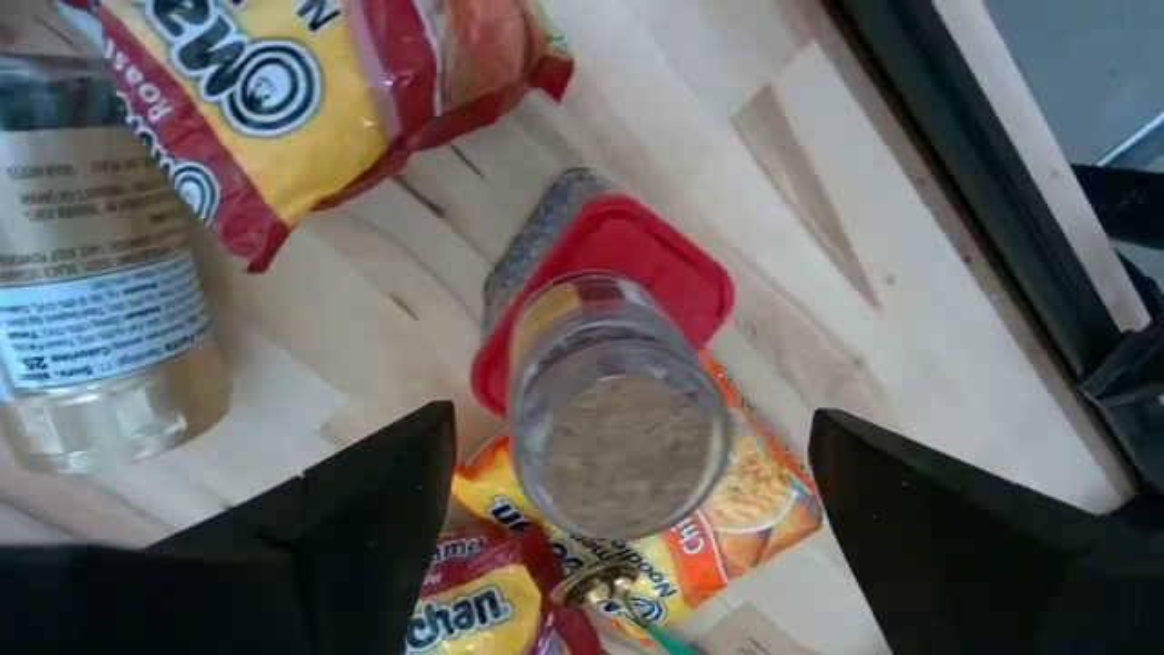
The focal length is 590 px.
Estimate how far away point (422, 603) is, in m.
0.230
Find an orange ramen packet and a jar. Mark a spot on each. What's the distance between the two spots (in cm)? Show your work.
Orange ramen packet: pixel (757, 515), depth ≈ 24.2 cm
Jar: pixel (621, 419), depth ≈ 9.8 cm
Difference across the image ≈ 9.0 cm
Depth difference = 24.2 − 9.8 = 14.4 cm
Straight-line distance = √(difference across the image² + depth difference²) = √(9.0² + 14.4²) = 17.0 cm
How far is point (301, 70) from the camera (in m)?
0.133
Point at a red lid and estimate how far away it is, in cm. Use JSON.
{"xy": [615, 239], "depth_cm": 14.3}
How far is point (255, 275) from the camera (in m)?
0.215
